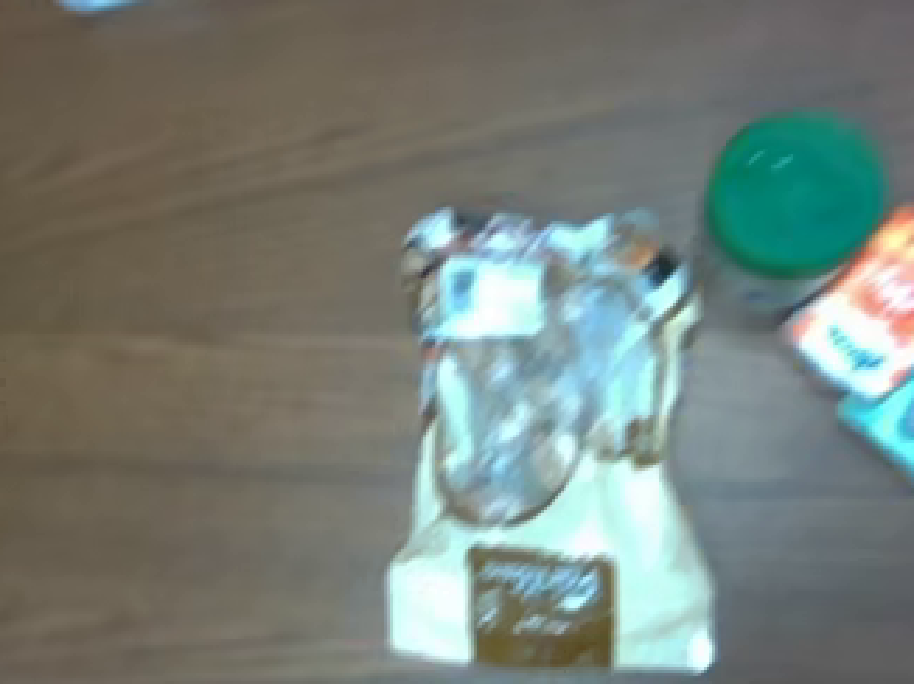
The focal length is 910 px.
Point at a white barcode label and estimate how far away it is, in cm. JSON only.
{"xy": [492, 290], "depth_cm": 44.2}
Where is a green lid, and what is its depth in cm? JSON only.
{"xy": [797, 192], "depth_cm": 35.9}
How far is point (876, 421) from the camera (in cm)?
39.6
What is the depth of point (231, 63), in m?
0.549
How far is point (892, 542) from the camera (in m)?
0.407
